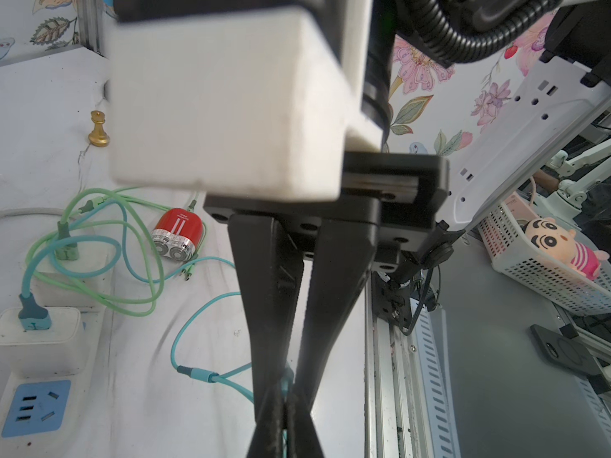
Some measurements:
[INFO] the red shaver depth along approach from the jaw tips (m): 0.260
[INFO] the white strip depth along approach from the jaw tips (m): 0.052
[INFO] vertical aim offset for the white strip, gripper frame (m): down: 0.121
[INFO] the white strip left-right relation to gripper: left
